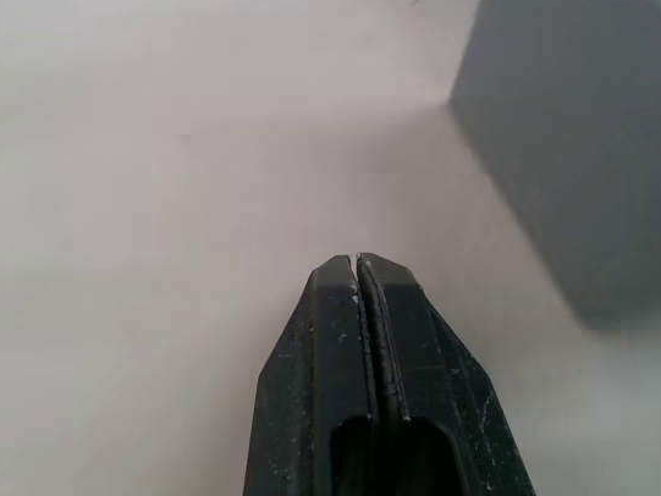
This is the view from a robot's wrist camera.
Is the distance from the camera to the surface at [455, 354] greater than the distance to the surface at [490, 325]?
nope
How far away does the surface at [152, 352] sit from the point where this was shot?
9.6 centimeters
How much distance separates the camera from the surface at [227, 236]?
10.9 centimeters
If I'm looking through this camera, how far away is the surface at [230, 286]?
10.4 centimeters
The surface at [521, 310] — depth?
10.4 centimeters
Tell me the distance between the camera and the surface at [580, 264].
10.2 centimeters
